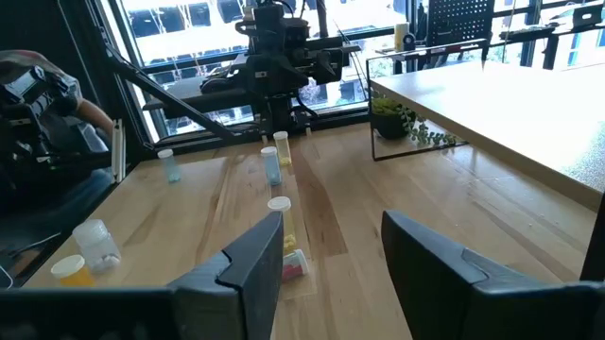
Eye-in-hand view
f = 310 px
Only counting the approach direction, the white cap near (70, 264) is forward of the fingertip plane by 15.4 centimeters.
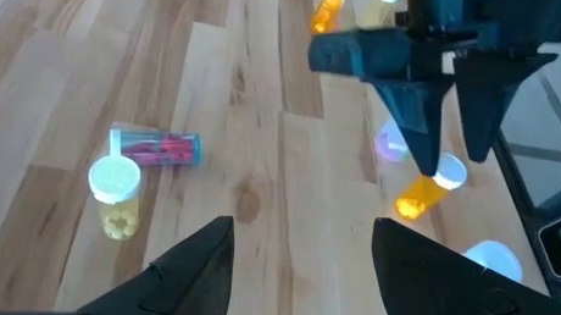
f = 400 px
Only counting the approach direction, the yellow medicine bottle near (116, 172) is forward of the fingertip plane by 10.5 centimeters.
